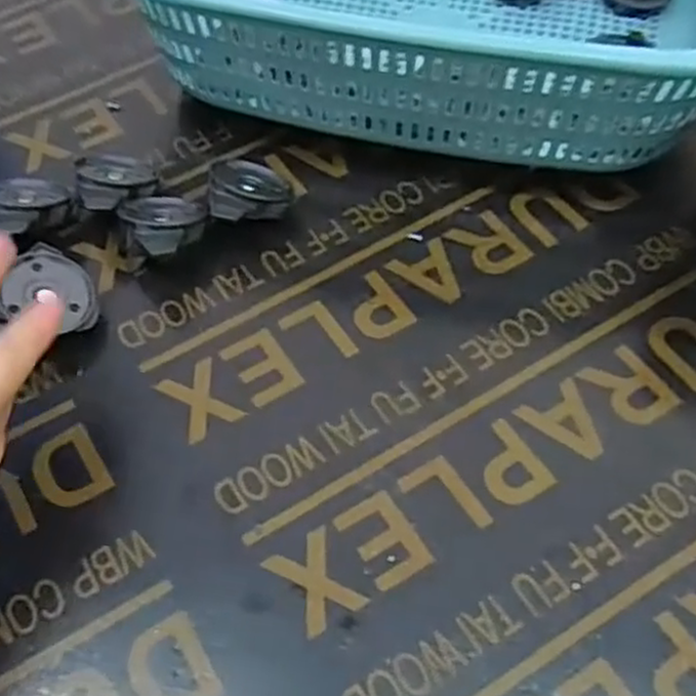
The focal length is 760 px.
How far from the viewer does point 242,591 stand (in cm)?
28.6

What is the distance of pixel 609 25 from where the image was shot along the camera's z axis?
1.529ft

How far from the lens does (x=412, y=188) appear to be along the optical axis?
16.08 inches

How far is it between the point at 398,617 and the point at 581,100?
0.902 ft

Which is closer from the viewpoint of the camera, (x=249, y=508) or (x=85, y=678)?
(x=85, y=678)

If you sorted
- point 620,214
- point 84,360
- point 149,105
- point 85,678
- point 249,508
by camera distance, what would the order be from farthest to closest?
point 149,105, point 620,214, point 84,360, point 249,508, point 85,678

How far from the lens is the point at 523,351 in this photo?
0.352 metres

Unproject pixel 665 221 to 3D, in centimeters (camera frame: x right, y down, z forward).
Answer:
(15.8, -6.2, 39.7)

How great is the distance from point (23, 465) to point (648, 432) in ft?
0.879

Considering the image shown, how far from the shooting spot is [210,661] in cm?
27.0

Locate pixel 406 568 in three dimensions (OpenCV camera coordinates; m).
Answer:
(0.023, 0.087, 0.293)

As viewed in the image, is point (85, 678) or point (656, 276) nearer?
point (85, 678)

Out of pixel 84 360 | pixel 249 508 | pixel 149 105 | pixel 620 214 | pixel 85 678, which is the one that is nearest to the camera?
pixel 85 678

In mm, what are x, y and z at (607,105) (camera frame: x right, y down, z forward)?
(129, -120, 401)

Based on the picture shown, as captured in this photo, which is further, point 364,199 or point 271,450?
point 364,199

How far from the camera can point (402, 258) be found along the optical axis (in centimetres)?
38.0

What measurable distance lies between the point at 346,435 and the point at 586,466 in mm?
101

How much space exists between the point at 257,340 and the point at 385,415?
71mm

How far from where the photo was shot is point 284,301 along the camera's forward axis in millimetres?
367

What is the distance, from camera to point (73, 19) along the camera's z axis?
48.6cm

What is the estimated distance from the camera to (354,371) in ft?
1.131

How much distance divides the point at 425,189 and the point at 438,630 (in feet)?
0.749

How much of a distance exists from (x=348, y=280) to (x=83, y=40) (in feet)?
0.818
